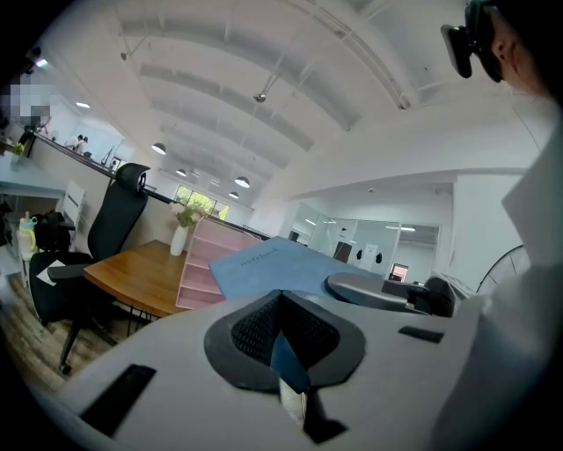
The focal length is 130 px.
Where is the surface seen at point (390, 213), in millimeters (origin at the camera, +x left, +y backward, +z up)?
(-2605, -2685, 277)

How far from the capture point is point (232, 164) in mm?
4776

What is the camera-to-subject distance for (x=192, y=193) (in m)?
5.25

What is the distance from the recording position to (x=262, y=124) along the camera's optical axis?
9.502ft

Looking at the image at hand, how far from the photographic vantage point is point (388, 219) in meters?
2.69

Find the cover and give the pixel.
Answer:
(272, 262)

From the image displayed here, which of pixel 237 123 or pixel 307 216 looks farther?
pixel 307 216

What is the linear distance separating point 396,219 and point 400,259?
2600 millimetres

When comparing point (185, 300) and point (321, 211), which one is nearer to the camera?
point (185, 300)

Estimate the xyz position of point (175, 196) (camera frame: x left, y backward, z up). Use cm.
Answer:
(484.7, -502.2, 128.4)

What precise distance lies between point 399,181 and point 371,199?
2.15 m

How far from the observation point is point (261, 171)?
16.056 feet

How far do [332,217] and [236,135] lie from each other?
13.066 feet

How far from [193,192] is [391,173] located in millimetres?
6712

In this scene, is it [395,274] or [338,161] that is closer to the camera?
[338,161]

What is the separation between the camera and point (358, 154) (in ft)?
5.89

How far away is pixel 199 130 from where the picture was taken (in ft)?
10.92

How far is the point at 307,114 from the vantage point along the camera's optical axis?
7.460ft
